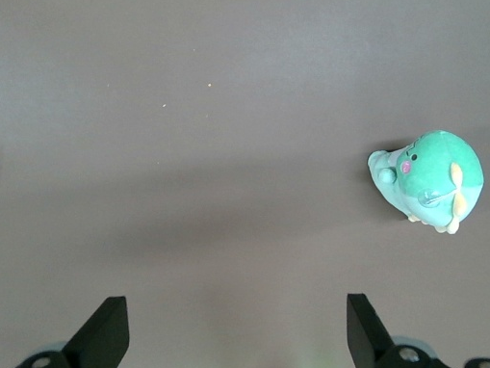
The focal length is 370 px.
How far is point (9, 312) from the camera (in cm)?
69.0
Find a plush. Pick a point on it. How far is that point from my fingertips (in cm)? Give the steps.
Where the fingertips would meet: at (237, 302), depth ≈ 16.4 cm
Plush: at (431, 179), depth ≈ 45.9 cm
Forward = object depth - fingertip depth = 45.9 - 16.4 = 29.5 cm
Right of the fingertips ≈ 22.1 cm
Down from the fingertips ≈ -4.3 cm
Straight-line distance = sqrt(forward^2 + right^2 + down^2) = sqrt(29.5^2 + 22.1^2 + (-4.3)^2) = 37.1 cm
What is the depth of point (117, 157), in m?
0.64
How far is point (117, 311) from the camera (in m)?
0.14
